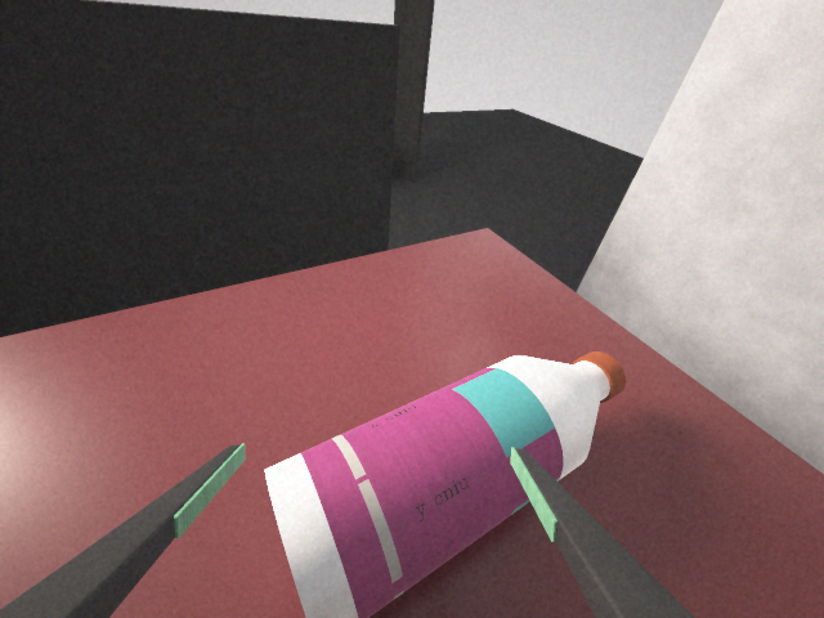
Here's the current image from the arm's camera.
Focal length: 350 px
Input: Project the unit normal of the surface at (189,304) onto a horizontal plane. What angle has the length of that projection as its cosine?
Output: About 90°
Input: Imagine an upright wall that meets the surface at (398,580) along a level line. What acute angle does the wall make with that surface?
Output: About 20°
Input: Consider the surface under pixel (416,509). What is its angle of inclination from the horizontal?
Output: About 32°
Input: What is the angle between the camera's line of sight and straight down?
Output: About 49°
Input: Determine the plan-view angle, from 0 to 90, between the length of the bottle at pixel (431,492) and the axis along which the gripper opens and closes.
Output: About 31°
